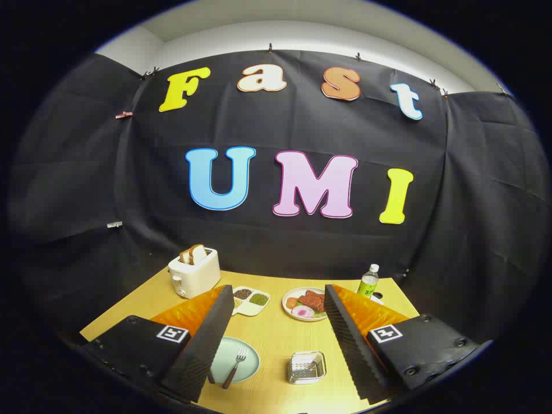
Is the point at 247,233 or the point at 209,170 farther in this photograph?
the point at 247,233

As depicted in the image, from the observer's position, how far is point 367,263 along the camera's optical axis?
0.831 m

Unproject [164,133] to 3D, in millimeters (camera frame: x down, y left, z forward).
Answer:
(-407, 535, 725)

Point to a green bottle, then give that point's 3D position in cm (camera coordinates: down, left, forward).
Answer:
[368, 281], at (27.9, -30.4, 52.0)

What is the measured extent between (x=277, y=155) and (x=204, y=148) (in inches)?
12.44

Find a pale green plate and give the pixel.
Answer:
(246, 368)

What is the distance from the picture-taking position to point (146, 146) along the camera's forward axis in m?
0.743

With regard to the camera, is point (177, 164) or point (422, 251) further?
point (422, 251)

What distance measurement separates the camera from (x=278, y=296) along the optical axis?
0.666 meters

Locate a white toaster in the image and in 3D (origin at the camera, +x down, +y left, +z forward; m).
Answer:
(194, 272), at (0.260, 0.287, 0.578)

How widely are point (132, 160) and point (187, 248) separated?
0.626 meters

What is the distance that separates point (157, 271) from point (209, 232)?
1.621ft

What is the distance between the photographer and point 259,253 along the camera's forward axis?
2.731ft

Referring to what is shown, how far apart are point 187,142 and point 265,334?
2.937ft

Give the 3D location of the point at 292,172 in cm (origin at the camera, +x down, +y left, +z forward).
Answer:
(-15.8, -6.5, 74.4)

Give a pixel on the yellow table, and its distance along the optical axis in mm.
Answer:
(273,336), 438 mm

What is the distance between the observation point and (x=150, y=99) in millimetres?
683

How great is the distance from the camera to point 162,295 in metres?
0.577

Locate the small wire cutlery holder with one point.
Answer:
[306,367]

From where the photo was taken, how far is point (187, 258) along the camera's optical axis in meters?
0.630

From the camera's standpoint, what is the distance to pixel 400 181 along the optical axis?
74.4 centimetres

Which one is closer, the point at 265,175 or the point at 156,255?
the point at 265,175
